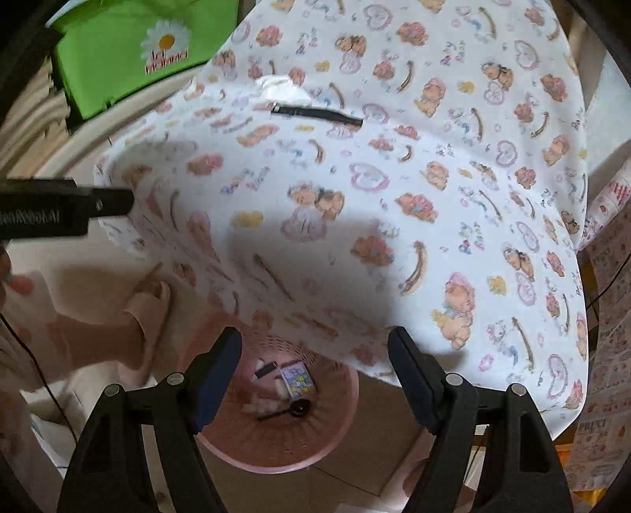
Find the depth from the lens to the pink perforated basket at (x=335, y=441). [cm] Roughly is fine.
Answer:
24
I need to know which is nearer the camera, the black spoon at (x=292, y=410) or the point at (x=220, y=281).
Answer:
point at (x=220, y=281)
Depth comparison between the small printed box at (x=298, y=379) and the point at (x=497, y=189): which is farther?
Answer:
small printed box at (x=298, y=379)
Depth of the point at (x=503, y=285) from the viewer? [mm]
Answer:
129
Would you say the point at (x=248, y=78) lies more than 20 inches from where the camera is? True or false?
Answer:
false
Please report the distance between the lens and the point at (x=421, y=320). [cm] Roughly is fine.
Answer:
11
